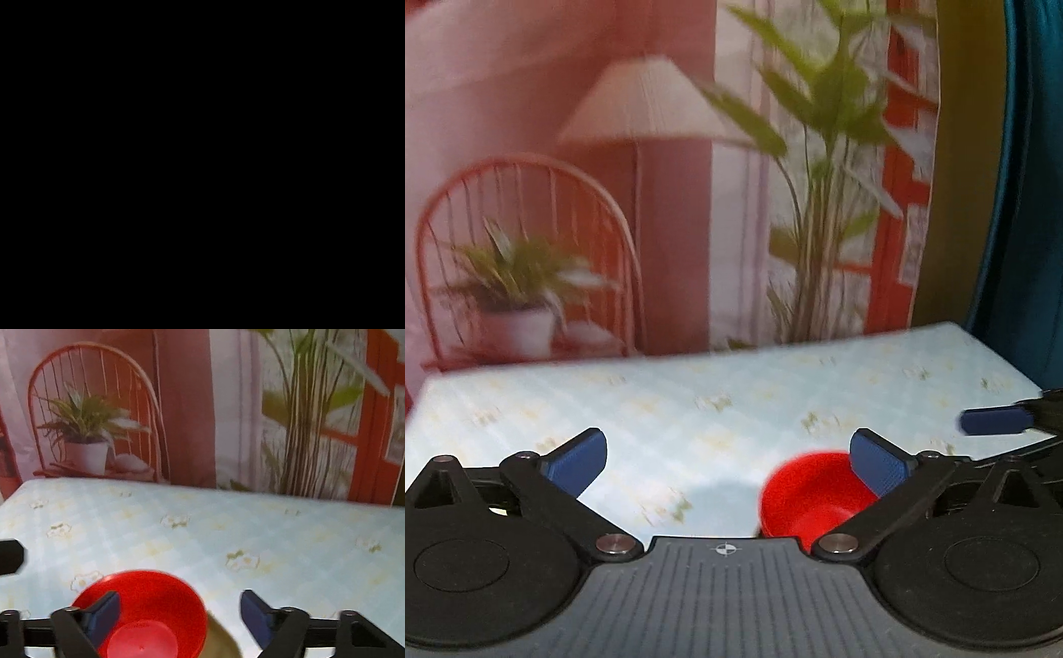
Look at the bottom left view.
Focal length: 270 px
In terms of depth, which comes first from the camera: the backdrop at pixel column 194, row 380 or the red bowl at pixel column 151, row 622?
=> red bowl
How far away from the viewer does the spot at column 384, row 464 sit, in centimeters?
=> 46.4
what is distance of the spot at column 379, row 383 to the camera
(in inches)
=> 15.7
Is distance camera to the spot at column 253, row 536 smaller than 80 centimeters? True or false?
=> True
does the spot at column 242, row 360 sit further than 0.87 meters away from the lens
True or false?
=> False
